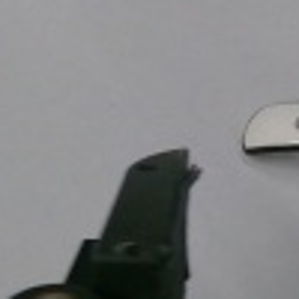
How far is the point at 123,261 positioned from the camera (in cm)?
7.1

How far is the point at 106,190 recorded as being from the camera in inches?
7.64

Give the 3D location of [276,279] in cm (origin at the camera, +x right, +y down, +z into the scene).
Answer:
(3.2, 3.3, 16.1)

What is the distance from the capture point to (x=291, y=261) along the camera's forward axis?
0.16m

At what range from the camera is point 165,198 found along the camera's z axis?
0.09m

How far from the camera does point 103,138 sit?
20.6 cm

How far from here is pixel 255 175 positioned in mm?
181

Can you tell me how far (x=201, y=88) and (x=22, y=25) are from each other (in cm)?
8.4

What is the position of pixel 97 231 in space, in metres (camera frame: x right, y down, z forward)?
(-0.014, 0.023, 0.186)

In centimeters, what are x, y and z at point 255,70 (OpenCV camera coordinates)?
(3.4, -2.5, 20.4)

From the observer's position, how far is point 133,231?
7.7 cm

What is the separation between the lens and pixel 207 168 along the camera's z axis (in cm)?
18.7

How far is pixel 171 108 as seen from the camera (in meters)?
0.20

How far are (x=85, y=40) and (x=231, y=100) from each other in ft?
0.21
